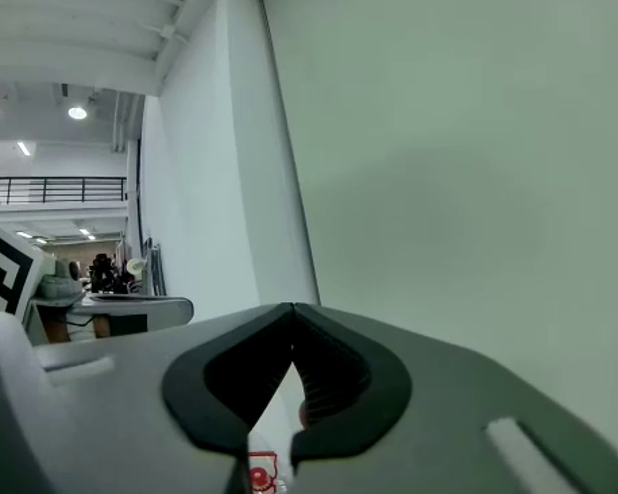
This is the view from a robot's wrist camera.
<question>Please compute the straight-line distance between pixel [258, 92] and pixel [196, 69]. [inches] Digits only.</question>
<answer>20.4</answer>
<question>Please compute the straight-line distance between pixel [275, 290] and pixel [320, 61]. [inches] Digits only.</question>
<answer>27.6</answer>
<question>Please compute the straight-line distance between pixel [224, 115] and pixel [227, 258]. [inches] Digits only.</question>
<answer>17.8</answer>
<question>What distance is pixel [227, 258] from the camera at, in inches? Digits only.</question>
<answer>24.9</answer>
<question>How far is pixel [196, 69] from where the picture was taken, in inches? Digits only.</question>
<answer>26.0</answer>
